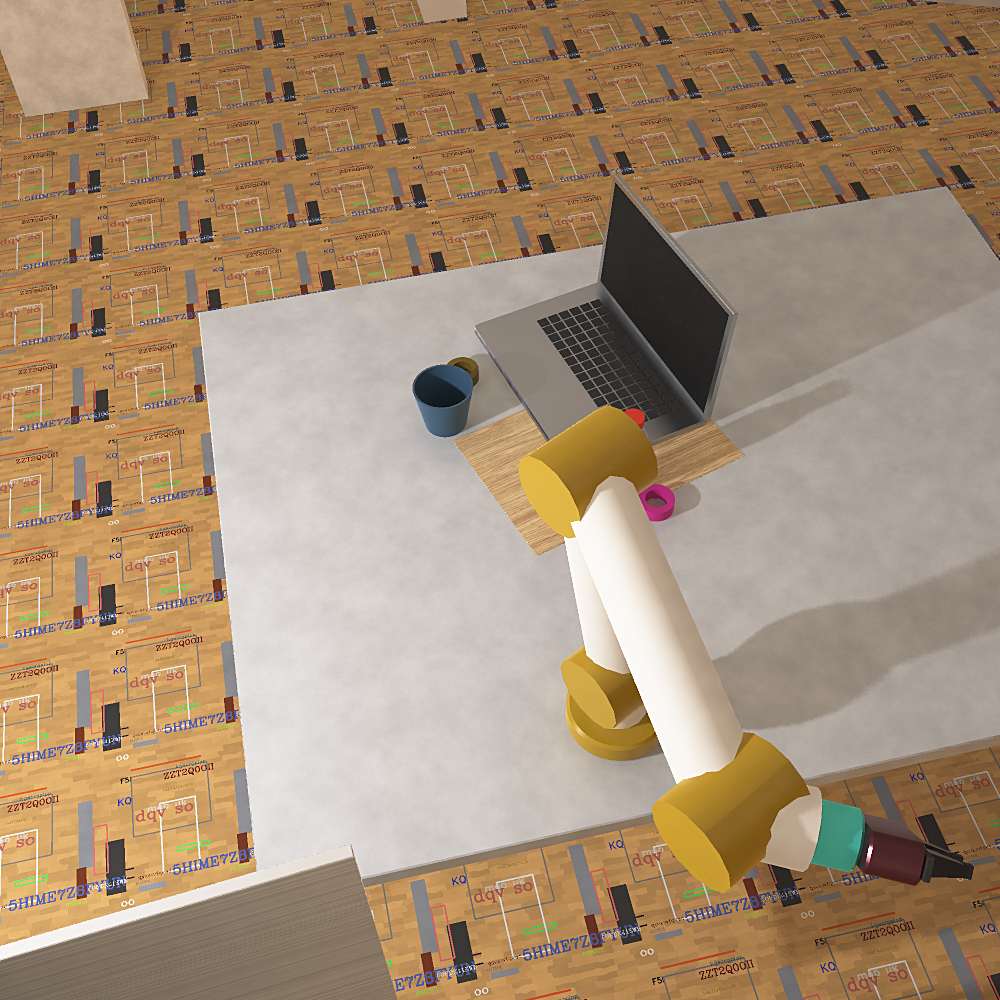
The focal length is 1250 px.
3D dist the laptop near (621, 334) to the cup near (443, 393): 1.0 ft
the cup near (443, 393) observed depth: 6.1 ft
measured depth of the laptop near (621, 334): 6.4 ft
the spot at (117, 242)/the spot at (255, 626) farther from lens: the spot at (117, 242)
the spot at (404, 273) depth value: 9.9 ft
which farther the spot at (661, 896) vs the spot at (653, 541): the spot at (661, 896)
